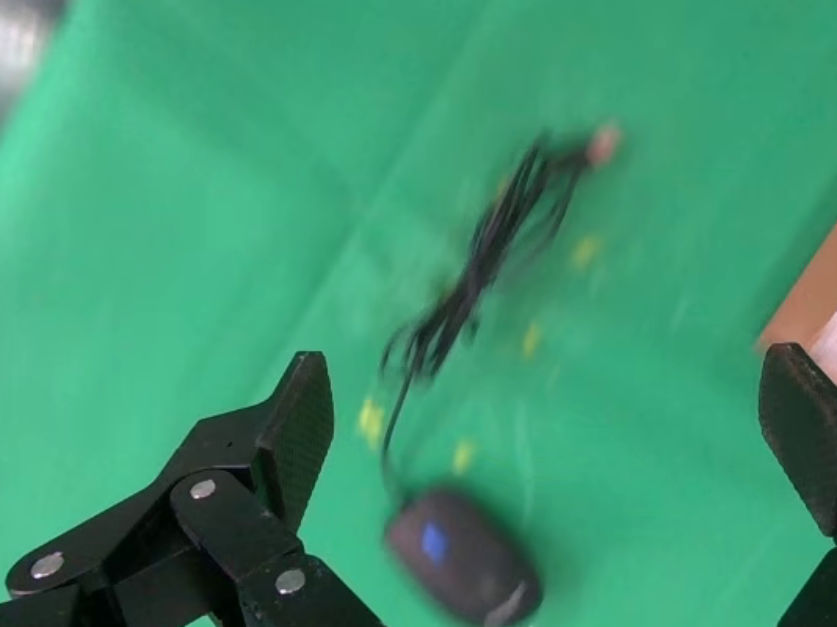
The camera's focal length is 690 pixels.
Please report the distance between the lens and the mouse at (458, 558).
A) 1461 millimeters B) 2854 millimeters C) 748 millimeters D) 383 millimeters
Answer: D)
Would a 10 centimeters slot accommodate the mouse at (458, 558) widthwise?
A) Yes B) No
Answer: A)
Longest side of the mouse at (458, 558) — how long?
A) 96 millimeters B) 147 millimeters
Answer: A)
